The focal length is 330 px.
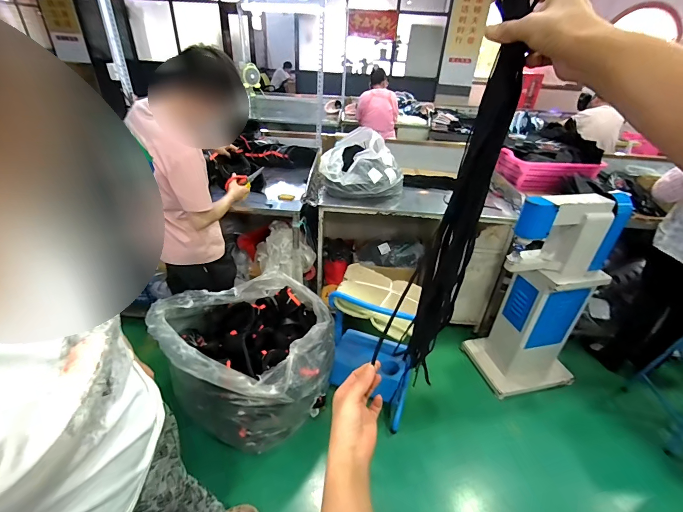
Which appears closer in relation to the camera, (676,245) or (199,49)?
(199,49)

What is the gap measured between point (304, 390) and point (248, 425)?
25.1 cm

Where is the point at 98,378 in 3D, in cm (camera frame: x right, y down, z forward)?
(-29.2, 14.6, 39.4)

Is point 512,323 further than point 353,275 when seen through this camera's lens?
Yes

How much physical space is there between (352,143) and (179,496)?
156.9cm

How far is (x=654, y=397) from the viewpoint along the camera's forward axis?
61.80 inches

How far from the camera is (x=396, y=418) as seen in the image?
1.454 meters

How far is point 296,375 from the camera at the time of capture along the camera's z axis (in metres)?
1.162

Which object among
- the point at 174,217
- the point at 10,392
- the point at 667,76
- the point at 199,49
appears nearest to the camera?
the point at 667,76

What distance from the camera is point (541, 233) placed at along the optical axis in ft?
4.166

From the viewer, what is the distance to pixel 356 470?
1.264 ft

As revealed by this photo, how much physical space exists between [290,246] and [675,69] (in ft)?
4.825

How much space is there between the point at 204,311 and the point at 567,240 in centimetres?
154.1

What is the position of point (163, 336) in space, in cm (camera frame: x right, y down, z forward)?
(-59.2, 26.6, 109.0)

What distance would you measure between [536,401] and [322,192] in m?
1.449

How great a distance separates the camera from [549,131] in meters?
1.847

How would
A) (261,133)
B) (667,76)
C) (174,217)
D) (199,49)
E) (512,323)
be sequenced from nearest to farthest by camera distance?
(667,76)
(199,49)
(174,217)
(512,323)
(261,133)

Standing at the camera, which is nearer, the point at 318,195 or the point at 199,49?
the point at 199,49

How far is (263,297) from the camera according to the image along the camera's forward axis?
56.81 inches

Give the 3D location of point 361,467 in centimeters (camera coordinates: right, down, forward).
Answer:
(2.3, 25.1, 39.1)

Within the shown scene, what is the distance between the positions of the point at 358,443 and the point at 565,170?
180.3cm

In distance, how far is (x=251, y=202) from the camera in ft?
5.131

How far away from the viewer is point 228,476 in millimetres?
1294
